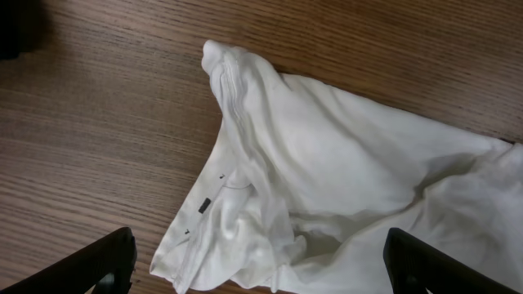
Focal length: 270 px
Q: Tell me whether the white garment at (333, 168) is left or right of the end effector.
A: Right
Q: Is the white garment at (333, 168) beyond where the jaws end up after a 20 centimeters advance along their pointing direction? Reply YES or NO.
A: NO
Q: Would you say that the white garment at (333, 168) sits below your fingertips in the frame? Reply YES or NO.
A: NO
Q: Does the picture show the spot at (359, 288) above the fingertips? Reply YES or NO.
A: NO
